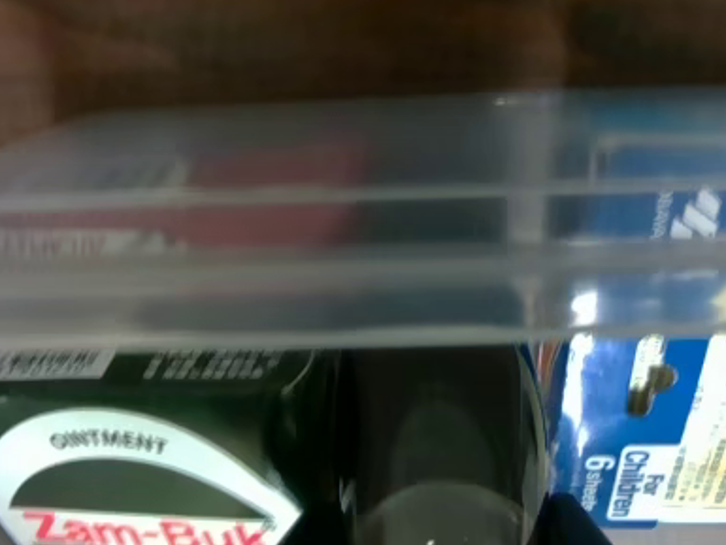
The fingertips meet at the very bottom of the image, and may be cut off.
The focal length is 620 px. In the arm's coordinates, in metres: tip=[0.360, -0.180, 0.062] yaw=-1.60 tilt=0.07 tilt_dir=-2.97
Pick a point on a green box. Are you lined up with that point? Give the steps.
Green box: pixel (142, 459)
Where the gripper would land: (415, 300)
Gap right in the image ≈ -0.039 m
Gap up in the image ≈ 0.014 m (as if seen from straight overhead; perspective puts the point's pixel below the landing spot)
Image right, in the arm's axes = (cos(yaw), sin(yaw)) = (cos(-1.60), sin(-1.60)) = (-0.029, -1.000)
Image up, in the arm's axes = (-sin(yaw), cos(yaw)) = (1.000, -0.029)
Move = gap right · image right + gap up · image up = -0.039 · (-0.029, -1.000) + 0.014 · (1.000, -0.029) = (0.015, 0.039) m
Target = tip + move = (0.360, -0.180) + (0.015, 0.039) = (0.375, -0.141) m
Length of the move = √(0.015² + 0.039²) = 0.042 m
Lined up (within 0.02 m)? 0.042 ≥ 0.02, so no
